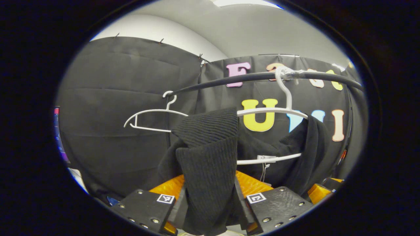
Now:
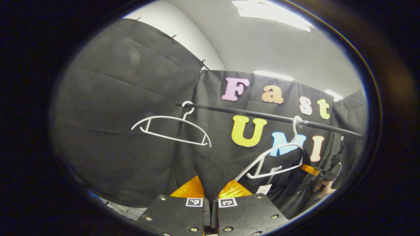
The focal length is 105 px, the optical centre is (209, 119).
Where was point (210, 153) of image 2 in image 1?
hidden
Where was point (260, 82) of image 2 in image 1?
[261, 62]
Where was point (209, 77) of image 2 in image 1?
[210, 69]
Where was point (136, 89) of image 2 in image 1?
[138, 94]
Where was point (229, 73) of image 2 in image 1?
[228, 61]
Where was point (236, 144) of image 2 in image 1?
[249, 130]
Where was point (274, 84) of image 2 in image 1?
[276, 61]
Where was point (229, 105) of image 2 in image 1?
[235, 91]
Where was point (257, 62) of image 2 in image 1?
[258, 45]
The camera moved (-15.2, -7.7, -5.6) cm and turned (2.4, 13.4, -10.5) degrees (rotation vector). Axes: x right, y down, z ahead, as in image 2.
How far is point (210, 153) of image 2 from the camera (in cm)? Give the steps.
Match in image 1: hidden, so can't triangulate
Estimated depth ≈ 108.1 cm
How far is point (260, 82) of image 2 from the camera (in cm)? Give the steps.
Match in image 1: (261, 62)
Lens distortion: too large to triangulate
Estimated depth ≈ 112.2 cm
